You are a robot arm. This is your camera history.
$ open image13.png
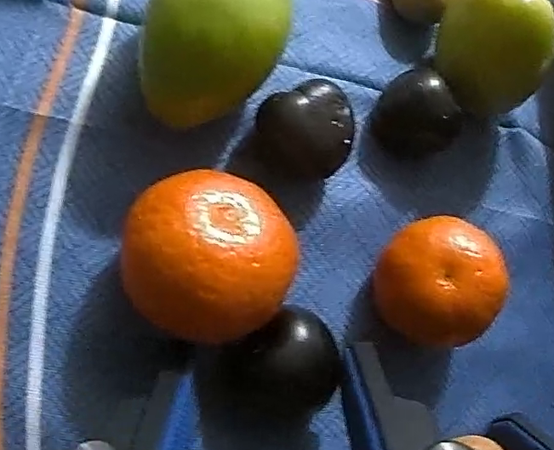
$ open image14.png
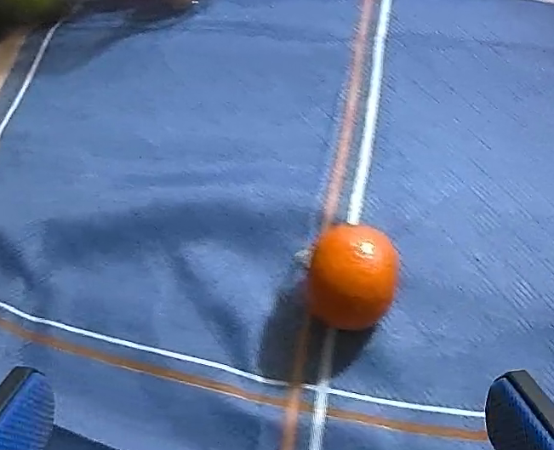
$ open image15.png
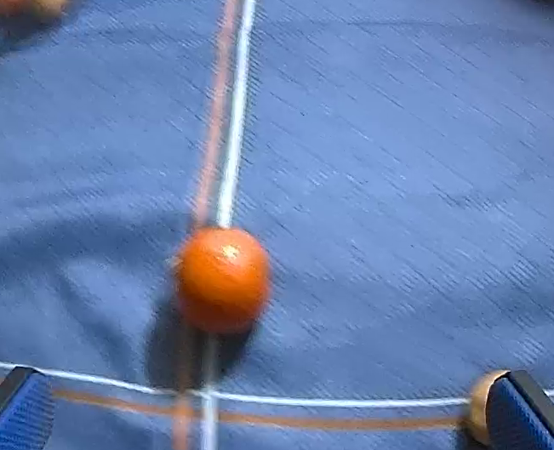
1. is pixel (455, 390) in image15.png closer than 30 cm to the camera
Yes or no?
yes
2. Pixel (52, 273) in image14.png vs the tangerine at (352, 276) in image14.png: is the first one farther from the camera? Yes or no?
yes
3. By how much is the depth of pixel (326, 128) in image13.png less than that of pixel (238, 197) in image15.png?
7.9 cm
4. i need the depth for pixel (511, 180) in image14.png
roughly 20.5 cm
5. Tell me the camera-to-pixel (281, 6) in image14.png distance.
roughly 27.1 cm
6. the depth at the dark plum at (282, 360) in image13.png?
roughly 11.7 cm
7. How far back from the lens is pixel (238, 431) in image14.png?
roughly 17.6 cm
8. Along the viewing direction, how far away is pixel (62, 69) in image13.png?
roughly 12.8 cm
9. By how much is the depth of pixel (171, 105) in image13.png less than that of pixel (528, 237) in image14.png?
7.4 cm
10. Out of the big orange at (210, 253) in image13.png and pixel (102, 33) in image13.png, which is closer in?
the big orange at (210, 253) in image13.png
